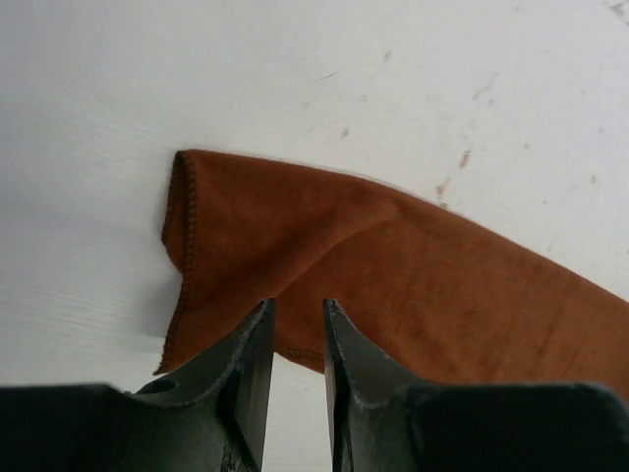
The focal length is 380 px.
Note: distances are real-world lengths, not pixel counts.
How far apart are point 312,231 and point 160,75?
12.6cm

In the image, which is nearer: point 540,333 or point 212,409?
point 212,409

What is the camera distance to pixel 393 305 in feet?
0.960

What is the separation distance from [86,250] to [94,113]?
0.075 metres

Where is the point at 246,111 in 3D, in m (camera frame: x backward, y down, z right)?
(-0.234, -0.078, -0.046)

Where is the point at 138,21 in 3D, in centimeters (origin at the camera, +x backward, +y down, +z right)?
(-20.6, -11.8, -9.9)

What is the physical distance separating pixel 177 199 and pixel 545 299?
33.8 cm

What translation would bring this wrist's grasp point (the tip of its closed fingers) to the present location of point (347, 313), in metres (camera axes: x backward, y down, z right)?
(-0.130, 0.029, 0.027)

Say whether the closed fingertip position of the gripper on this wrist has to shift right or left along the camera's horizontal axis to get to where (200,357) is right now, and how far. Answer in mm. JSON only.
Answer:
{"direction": "left", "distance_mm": 20}

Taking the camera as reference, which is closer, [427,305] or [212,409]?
[212,409]

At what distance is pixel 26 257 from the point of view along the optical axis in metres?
0.203

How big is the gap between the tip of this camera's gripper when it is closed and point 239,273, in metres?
0.099

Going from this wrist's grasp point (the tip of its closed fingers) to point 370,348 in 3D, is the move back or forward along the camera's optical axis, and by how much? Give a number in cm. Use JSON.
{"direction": "back", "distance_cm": 5.4}

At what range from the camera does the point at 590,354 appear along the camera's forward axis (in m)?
0.402

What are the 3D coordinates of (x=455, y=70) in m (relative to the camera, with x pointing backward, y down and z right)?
(-0.287, -0.128, 0.102)

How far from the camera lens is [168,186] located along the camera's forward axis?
0.735 feet

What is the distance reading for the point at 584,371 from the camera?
403 millimetres

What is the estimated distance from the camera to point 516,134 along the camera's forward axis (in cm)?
32.0

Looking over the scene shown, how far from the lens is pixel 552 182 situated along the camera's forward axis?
0.346 metres

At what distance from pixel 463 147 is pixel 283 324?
0.193m

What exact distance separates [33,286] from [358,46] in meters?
0.243

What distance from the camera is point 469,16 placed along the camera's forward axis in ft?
0.933

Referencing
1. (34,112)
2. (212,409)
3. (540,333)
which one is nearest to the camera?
(212,409)

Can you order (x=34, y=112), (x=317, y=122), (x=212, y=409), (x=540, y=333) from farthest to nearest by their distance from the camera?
(x=540, y=333) > (x=317, y=122) > (x=34, y=112) > (x=212, y=409)

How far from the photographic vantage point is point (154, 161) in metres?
0.219

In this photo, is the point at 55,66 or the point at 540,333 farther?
the point at 540,333

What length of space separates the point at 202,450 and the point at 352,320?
0.230 metres
